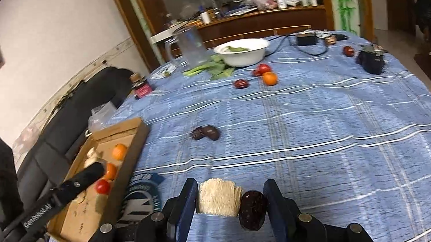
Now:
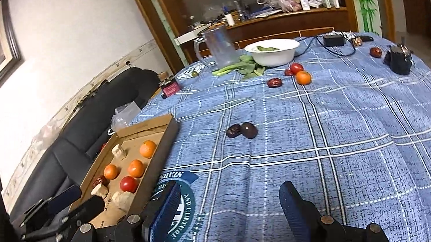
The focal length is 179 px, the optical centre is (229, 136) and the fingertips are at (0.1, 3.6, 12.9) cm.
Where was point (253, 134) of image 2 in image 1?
[215, 137]
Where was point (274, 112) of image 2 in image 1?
[238, 113]
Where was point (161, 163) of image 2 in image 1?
[132, 165]
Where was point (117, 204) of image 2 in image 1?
[94, 206]
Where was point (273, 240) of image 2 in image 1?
[231, 239]
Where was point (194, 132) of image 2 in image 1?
[162, 134]
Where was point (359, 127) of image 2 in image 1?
[322, 129]
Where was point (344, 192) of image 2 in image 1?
[301, 194]
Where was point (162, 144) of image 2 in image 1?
[132, 147]
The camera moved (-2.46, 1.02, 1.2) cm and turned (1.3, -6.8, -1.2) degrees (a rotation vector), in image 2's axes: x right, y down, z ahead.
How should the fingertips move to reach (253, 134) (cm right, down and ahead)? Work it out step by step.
Match in image 1: (215, 137)
Lens distortion: small
With the camera's turn undone = (215, 137) rotated by (-1.3, 6.8, 1.2) degrees = (236, 141)
Shift in x = 236 - 253 = -17 px
Pixels from centre = 236 - 229 = 7 px
Depth = (focal length * move right - pixels from centre * move ahead) / shift = (179 * (-2.46) - 7 * 1.2) / (-17) = (-440.34 - 8.4) / (-17) = -448.74 / (-17) = 26.4 cm
Right of the camera = (x - centre x) * depth / focal length = (253 - 229) * 26.4 / 179 = 3.5 cm
Down from the camera = (y - centre y) * depth / focal length = (134 - 136) * 26.4 / 179 = -0.3 cm
Offset = (right, down, depth) - fingertips = (3.5, -0.3, 26.4) - (0.1, 3.6, 12.9) = (3.4, -3.9, 13.5) cm
Between the fingers? no
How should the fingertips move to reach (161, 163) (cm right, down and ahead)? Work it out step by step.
Match in image 1: (132, 165)
Lens distortion: too large to triangulate
Depth by eye ≈ 30.0 cm
Right of the camera ≈ -12.1 cm
Down from the camera ≈ 4.8 cm
Offset = (right, down, depth) - fingertips = (-12.1, 4.8, 30.0) - (0.1, 3.6, 12.9) = (-12.2, 1.2, 17.1) cm
Between the fingers? no
